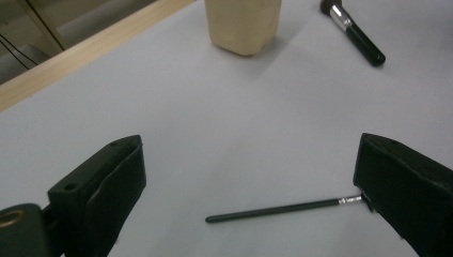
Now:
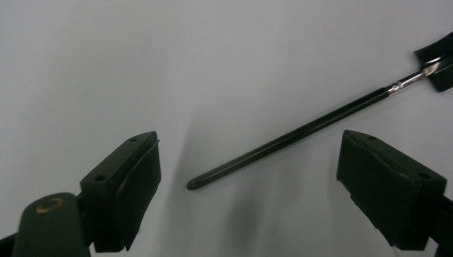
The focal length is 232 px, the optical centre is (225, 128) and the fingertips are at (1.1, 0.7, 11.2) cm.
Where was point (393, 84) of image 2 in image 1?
[342, 197]
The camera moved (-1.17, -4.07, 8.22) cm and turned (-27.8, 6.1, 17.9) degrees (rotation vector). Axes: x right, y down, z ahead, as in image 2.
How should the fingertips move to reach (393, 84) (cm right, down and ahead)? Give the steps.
Match in image 1: (342, 197)
Lens distortion: small
With the camera's turn undone = (342, 197) rotated by (27.8, -6.1, -17.9) degrees = (311, 49)
Parallax in x = 311 - 393 = -82 px
Pixels from centre = 311 - 225 = 86 px
Depth = (focal length · move right - pixels from centre · move ahead) / parallax = (232 · (-1.17) - 86 · 8.22) / (-82) = (-271.44 - 706.92) / (-82) = -978.36 / (-82) = 11.9 cm
Right of the camera = (x - centre x) · depth / focal length = (393 - 225) · 11.9 / 232 = 8.6 cm
Down from the camera = (y - centre y) · depth / focal length = (84 - 128) · 11.9 / 232 = -2.3 cm
Offset = (right, down, depth) - fingertips = (8.6, -2.3, 11.9) - (1.1, 0.7, 11.2) = (7.5, -3.0, 0.7) cm
Would closing now pinch that exact spot? no
